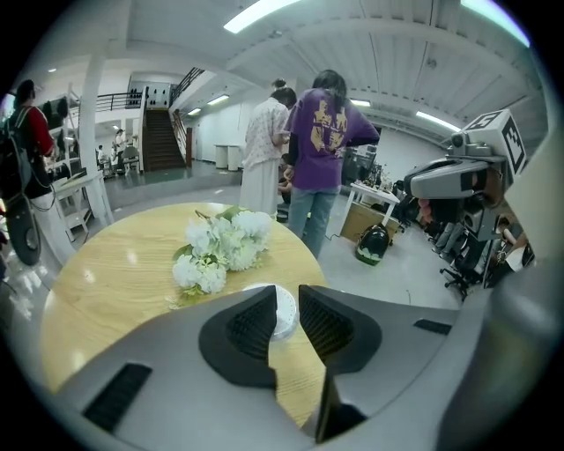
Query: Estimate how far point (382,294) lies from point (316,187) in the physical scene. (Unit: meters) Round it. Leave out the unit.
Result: 1.25
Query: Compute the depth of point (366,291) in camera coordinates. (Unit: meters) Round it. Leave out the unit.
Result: 1.10
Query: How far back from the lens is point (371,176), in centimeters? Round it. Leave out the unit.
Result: 220
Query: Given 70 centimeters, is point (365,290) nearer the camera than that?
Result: no
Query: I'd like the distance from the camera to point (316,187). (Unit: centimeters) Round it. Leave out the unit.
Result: 88
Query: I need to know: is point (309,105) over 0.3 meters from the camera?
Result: yes
